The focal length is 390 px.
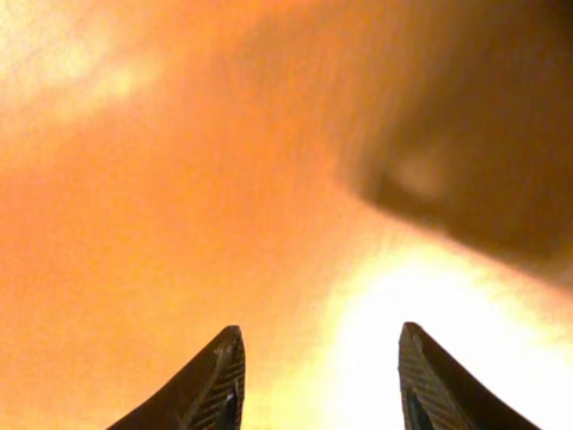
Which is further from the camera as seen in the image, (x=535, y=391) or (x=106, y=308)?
(x=106, y=308)

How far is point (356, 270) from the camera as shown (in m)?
0.140

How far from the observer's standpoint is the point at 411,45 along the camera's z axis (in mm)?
118

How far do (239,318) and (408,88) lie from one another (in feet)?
0.389

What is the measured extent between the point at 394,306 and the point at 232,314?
77mm

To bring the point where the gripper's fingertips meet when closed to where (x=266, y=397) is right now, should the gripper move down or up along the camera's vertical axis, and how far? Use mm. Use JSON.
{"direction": "down", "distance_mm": 47}

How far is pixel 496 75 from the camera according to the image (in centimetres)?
10.7

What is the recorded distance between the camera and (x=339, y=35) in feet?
0.429

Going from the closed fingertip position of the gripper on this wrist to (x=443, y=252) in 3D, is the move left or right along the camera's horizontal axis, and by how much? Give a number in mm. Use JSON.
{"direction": "right", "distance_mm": 43}

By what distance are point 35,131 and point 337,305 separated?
0.210 m

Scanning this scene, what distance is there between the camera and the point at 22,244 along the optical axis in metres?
0.270

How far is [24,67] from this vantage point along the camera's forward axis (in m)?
0.237

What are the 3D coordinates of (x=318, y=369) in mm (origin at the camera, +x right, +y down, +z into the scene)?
(13, 63, 156)

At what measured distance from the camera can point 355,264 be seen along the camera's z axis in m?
0.140

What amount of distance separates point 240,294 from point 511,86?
13.0 centimetres

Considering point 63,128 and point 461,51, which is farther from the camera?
point 63,128

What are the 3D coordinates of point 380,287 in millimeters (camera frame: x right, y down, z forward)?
(34, 26, 136)

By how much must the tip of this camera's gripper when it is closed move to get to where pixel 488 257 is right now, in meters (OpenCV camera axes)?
(0.055, -0.021, 0.020)

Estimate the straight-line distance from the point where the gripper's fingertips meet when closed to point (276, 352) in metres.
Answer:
0.077

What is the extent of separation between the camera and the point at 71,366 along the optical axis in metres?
0.259

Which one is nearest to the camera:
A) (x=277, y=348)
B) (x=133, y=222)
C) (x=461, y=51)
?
(x=461, y=51)

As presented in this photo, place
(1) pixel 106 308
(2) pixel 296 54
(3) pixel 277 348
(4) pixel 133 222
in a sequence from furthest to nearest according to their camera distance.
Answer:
(1) pixel 106 308 > (4) pixel 133 222 > (3) pixel 277 348 > (2) pixel 296 54

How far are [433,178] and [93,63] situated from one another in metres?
0.178

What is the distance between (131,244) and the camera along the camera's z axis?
20.9 centimetres

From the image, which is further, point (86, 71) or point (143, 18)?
point (86, 71)

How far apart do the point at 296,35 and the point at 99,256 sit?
0.536 ft

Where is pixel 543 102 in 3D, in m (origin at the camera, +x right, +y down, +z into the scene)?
(0.072, -0.031, 0.101)
